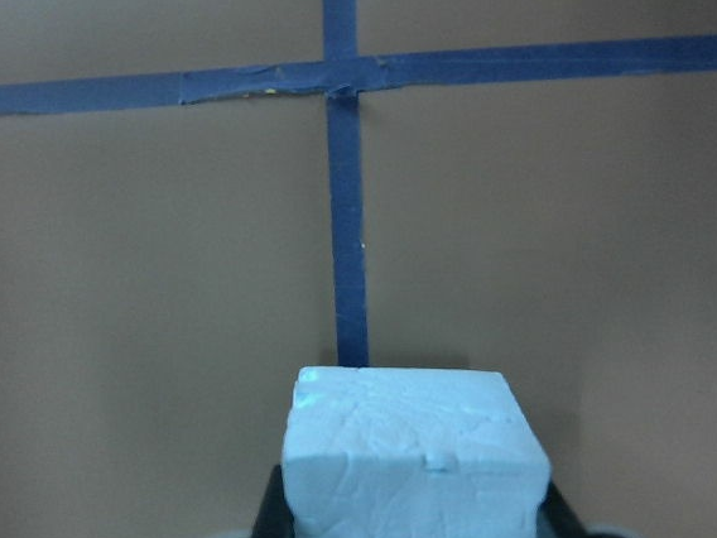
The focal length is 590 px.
Measured from the camera, the spot at (241, 274) is 18.9 centimeters away.
As the crow flies, the spot at (518, 44) to the spot at (624, 58) is 3.1 centimeters.
The z-distance from the camera to the spot at (534, 158) is 17.7 centimeters.
The range from the camera to the spot at (242, 366) is 19.3 centimeters.
The distance of the spot at (370, 337) from the spot at (241, 274) is about 4.6 centimeters.
The spot at (612, 406) has a depth from the camera of 18.4 centimeters.
The spot at (370, 337) is at a depth of 18.8 centimeters.
